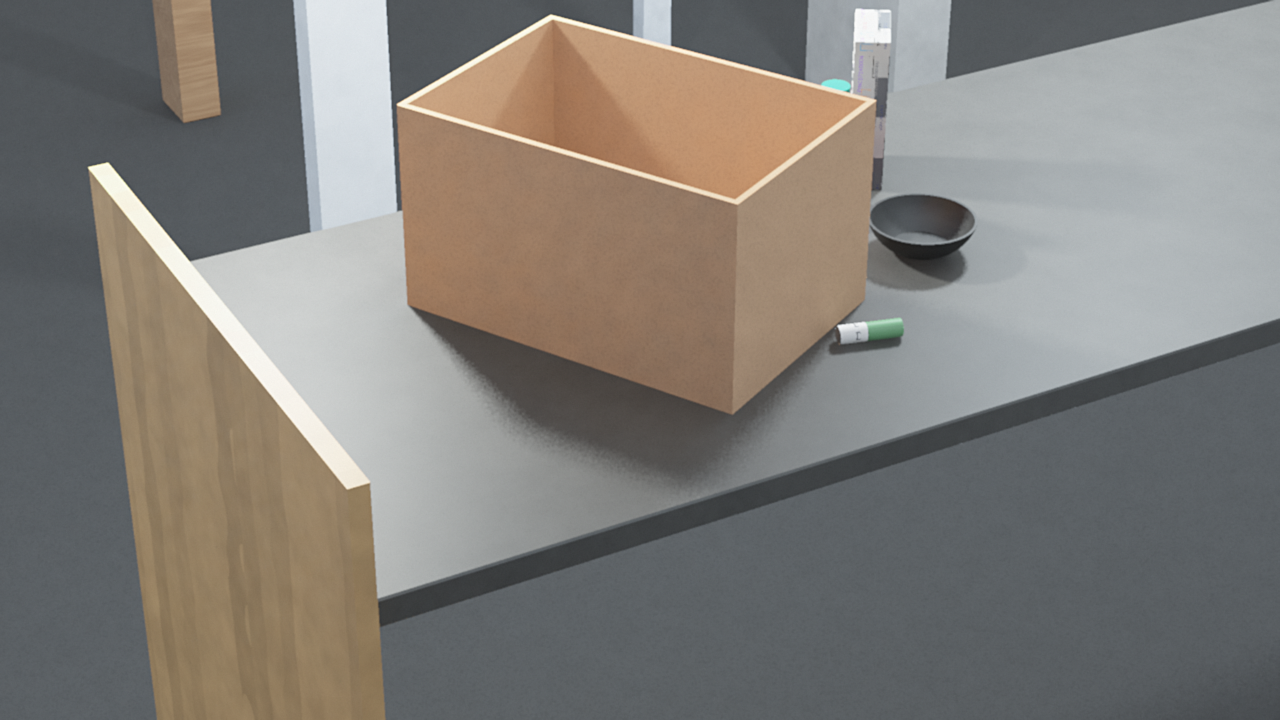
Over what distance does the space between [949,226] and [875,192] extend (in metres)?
0.124

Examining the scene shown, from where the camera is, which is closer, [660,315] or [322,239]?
[660,315]

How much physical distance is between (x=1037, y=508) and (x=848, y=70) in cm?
140.9

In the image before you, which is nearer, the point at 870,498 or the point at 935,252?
the point at 935,252

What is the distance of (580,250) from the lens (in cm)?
232.3

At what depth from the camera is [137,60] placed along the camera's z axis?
5.157 m

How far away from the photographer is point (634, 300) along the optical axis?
2.313 meters

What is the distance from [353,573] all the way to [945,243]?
31.47 inches

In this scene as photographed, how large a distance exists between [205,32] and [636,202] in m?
2.747

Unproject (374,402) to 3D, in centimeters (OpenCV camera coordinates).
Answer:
(-24.9, 4.0, 232.4)

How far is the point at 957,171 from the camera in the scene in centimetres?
274.3

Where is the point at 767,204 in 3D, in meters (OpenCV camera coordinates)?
(0.116, -0.141, 2.246)

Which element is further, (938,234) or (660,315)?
(938,234)

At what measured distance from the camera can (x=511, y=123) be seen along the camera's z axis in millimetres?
2541

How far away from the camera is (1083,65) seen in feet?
9.808

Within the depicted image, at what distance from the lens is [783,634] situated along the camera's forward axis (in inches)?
136.92

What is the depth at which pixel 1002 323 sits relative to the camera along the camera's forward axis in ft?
8.054
